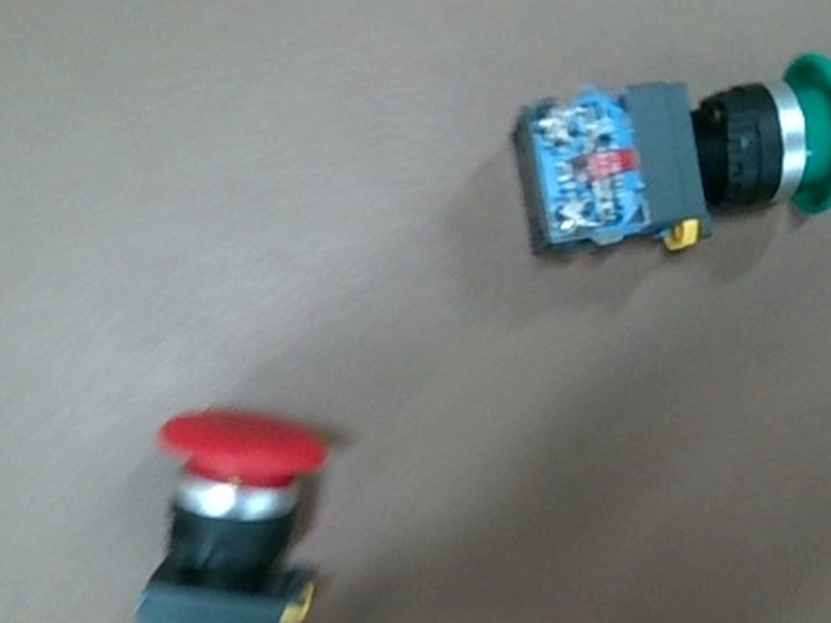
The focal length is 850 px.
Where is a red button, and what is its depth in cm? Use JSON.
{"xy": [229, 444], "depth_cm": 19.1}
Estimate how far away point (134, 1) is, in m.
0.21
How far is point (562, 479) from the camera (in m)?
0.23
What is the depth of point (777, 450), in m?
0.24
